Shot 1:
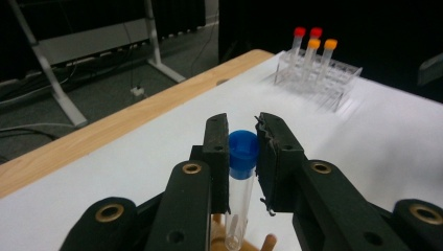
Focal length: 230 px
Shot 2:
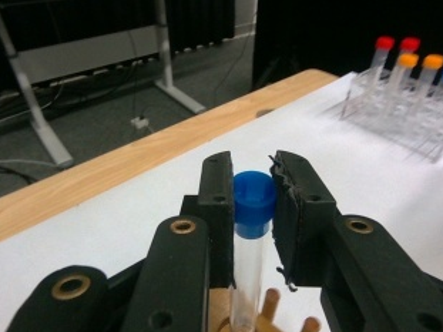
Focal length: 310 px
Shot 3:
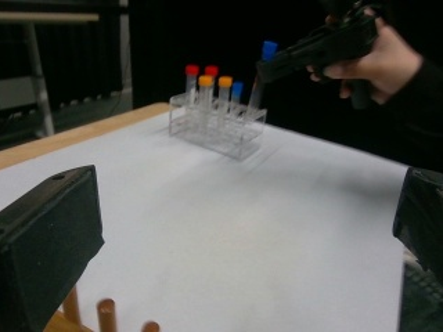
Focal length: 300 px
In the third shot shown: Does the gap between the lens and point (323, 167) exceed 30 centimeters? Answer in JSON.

{"result": true}

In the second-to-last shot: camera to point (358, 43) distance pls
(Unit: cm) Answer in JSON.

{"result_cm": 106.8}

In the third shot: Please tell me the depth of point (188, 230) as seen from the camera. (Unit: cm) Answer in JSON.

{"result_cm": 34.6}

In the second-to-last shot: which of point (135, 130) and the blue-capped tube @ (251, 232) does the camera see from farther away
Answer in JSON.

{"result": "point (135, 130)"}

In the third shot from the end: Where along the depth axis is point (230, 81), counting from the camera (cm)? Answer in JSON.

{"result_cm": 55.6}

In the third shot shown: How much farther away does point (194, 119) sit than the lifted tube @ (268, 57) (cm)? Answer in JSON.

{"result_cm": 17.8}

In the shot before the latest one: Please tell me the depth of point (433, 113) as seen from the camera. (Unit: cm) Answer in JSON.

{"result_cm": 42.3}

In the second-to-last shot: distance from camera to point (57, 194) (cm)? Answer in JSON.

{"result_cm": 39.9}

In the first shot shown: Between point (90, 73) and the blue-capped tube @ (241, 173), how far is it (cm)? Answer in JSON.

{"result_cm": 203.9}

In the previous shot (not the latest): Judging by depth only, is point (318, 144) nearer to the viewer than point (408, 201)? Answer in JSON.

{"result": false}

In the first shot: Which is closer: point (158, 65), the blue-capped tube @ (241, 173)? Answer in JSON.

{"result": "blue-capped tube @ (241, 173)"}

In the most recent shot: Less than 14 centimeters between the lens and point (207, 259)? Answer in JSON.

{"result": false}

